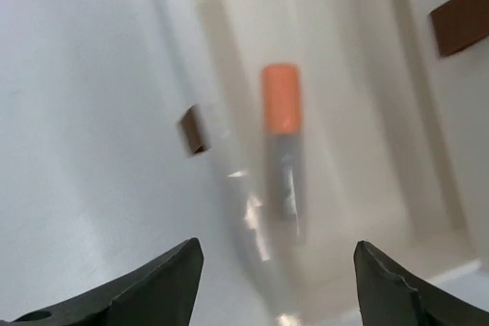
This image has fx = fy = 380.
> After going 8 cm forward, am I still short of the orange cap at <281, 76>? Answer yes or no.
Yes.
